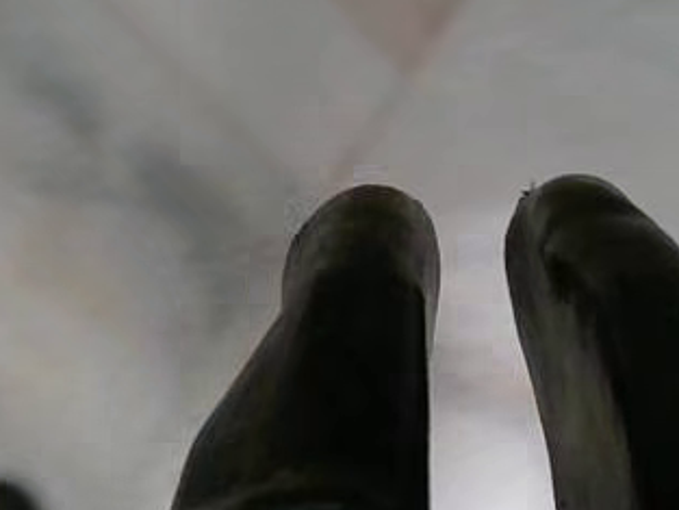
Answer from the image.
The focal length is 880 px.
Question: Give the depth of the spot at pixel x=330, y=146 relative to the camera. Roughly is fine.
Answer: approximately 0.68 m

Question: Tell me the distance from the viewpoint to the spot at pixel x=142, y=378. Roughly is fine.
Answer: approximately 0.69 m

Question: What's the depth of the spot at pixel x=68, y=159 in this frame? Roughly is fine.
Answer: approximately 0.71 m

Question: Give me the depth of the spot at pixel x=445, y=44. Roughly is fine.
Answer: approximately 0.68 m

Question: Let me know the depth of the spot at pixel x=59, y=439. Roughly is fine.
Answer: approximately 0.69 m

